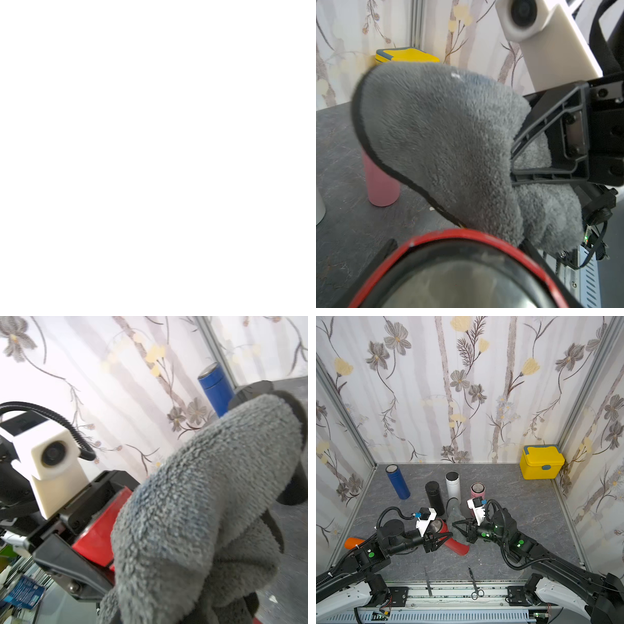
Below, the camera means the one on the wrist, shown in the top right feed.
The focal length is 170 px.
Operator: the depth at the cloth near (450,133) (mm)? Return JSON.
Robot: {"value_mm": 88}
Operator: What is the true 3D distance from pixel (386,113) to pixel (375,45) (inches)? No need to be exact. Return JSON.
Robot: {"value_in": 28}
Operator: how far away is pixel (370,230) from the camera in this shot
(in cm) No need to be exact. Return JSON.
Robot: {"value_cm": 31}
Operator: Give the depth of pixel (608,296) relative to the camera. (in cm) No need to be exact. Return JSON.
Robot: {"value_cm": 37}
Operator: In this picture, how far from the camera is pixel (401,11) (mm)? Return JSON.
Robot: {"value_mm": 661}
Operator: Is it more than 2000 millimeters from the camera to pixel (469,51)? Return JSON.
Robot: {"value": false}
